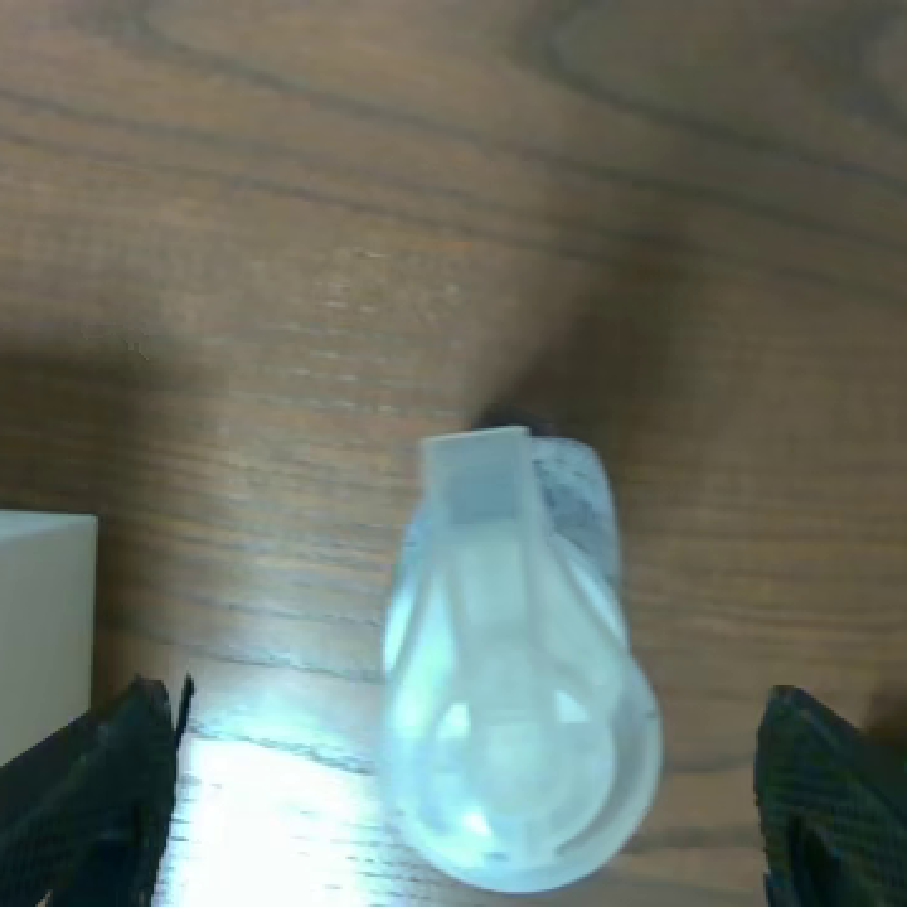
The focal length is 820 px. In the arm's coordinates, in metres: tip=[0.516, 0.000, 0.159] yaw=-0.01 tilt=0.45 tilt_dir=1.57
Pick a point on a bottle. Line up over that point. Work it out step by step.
Bottle: at (525, 719)
Going straight down, the gripper lands at: (461, 749)
Error right in the picture ≈ 0.007 m
Error up in the picture ≈ 0.004 m
Picture right, in the arm's axes = (cos(yaw), sin(yaw)) = (cos(-0.01), sin(-0.01)) = (1.000, -0.010)
Picture up, in the arm's axes = (-sin(yaw), cos(yaw)) = (0.010, 1.000)
Move = error right · picture right + error up · picture up = 0.007 · (1.000, -0.010) + 0.004 · (0.010, 1.000) = (0.007, 0.004) m
New position = tip + move = (0.516, 0.000) + (0.007, 0.004) = (0.523, 0.004) m
Distance to move = √(0.007² + 0.004²) = 0.008 m
Already lined up (within 0.02 m)? 0.008 < 0.02, so yes
